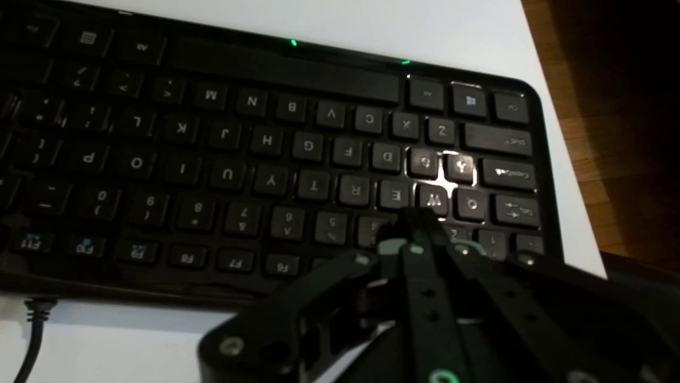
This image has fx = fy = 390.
how far behind the spot at x=417, y=296, depth-wise, is the flat black rectangular keyboard at x=265, y=159? Answer: 3.3 in
what depth is the white tabletop at x=425, y=26 at Answer: 9.3 in
which one is more distant the spot at x=539, y=357 or the spot at x=426, y=287 Answer: the spot at x=426, y=287
Camera distance of the spot at x=422, y=214? Answer: 6.2 in
Depth estimate for the spot at x=553, y=265, please. Answer: 4.7 in
